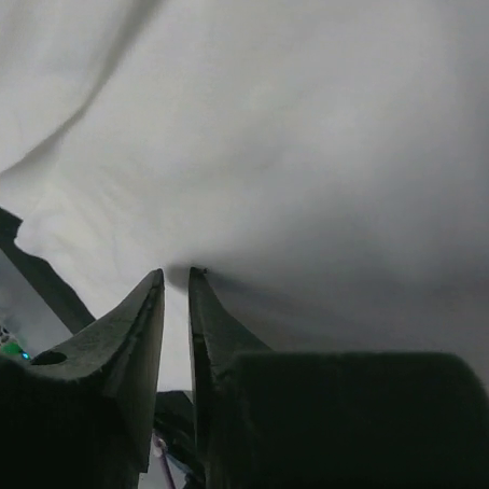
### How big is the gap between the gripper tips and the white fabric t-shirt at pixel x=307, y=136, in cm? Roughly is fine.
8 cm.

